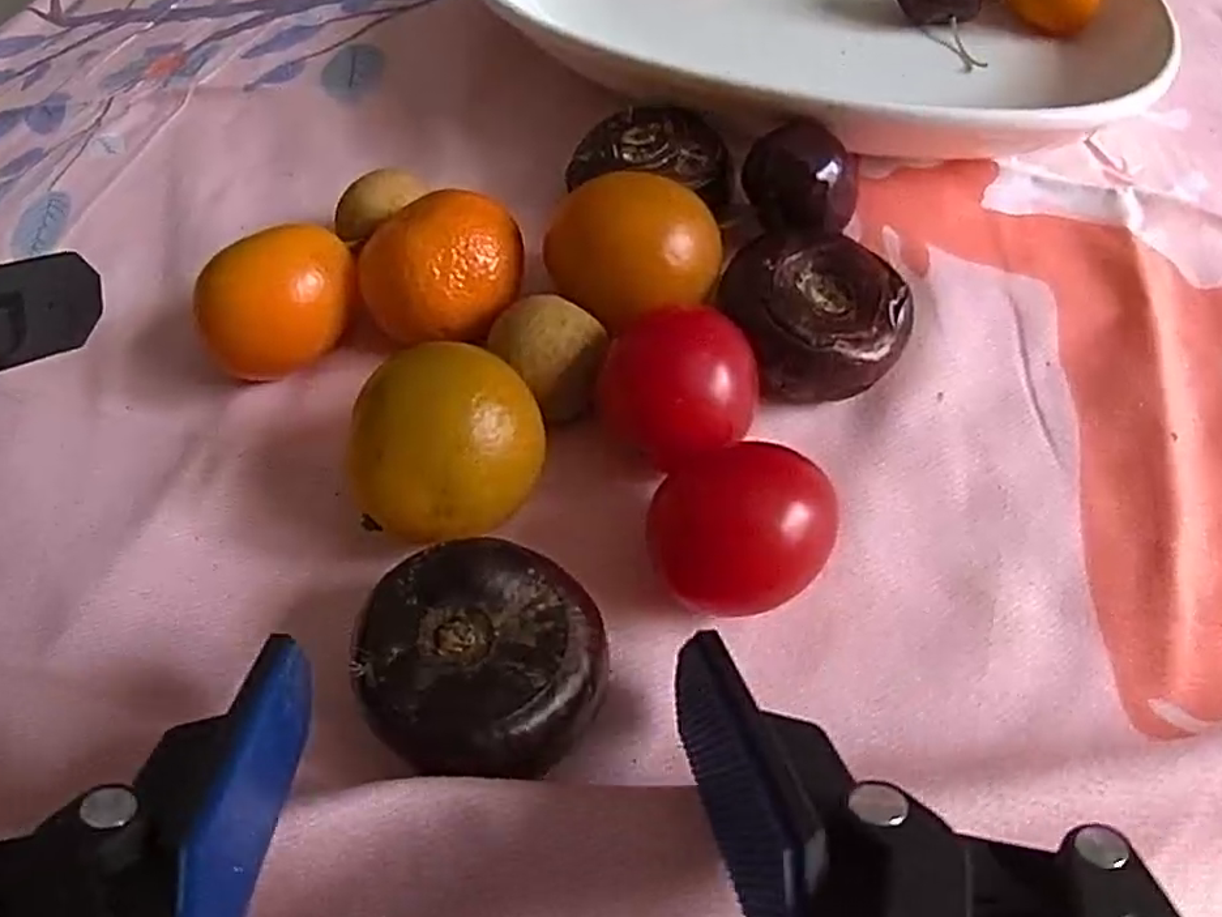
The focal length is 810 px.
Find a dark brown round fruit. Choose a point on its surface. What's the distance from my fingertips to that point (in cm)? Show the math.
Where the fingertips would meet: pixel (500, 668), depth ≈ 12.9 cm
Dark brown round fruit: pixel (479, 645), depth ≈ 12.0 cm
Forward = object depth − fingertip depth = 12.0 − 12.9 = -0.9 cm
Right of the fingertips ≈ -0.3 cm
Down from the fingertips ≈ -0.6 cm
Straight-line distance = √(forward² + right² + down²) = √((-0.9)² + (-0.3)² + (-0.6)²) = 1.1 cm
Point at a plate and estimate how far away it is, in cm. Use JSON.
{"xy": [769, 15], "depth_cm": 23.4}
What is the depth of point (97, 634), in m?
0.153
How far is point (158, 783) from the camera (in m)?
0.080
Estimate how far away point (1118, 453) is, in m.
0.133
